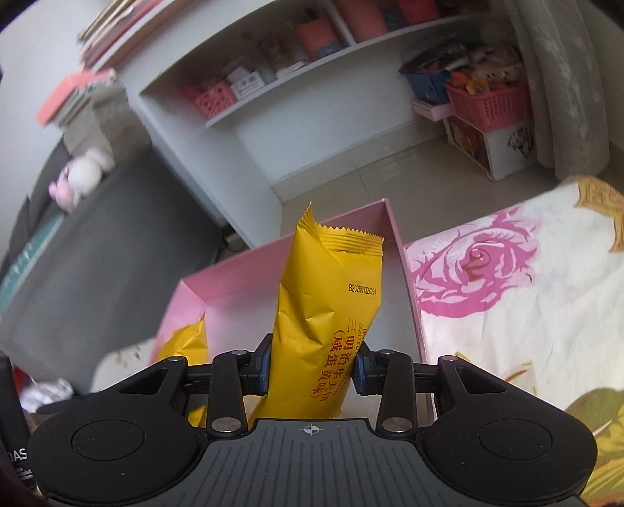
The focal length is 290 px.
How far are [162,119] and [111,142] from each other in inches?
11.06

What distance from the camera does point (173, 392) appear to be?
0.219 feet

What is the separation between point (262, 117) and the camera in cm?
90.8

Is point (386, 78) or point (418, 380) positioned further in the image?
point (386, 78)

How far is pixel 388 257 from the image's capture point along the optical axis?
9.85 inches

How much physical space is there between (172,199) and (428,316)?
36.59 inches

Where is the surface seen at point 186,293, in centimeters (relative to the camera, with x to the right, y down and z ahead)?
(-14.8, 2.8, 31.9)

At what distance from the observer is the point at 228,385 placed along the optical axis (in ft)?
0.24

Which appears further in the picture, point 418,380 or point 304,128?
point 304,128

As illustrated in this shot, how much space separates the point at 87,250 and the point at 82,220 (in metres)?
0.08

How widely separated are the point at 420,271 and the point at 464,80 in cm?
62.6

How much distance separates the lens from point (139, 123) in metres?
0.80

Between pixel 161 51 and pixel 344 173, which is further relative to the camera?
pixel 344 173

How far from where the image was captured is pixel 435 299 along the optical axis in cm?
20.3

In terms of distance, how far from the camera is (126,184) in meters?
0.69

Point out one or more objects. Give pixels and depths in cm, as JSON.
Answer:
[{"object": "flowered cloth", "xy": [507, 293], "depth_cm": 17.4}]

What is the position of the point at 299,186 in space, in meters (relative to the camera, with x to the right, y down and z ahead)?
(-0.052, -0.325, 1.101)

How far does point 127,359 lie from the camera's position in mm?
354
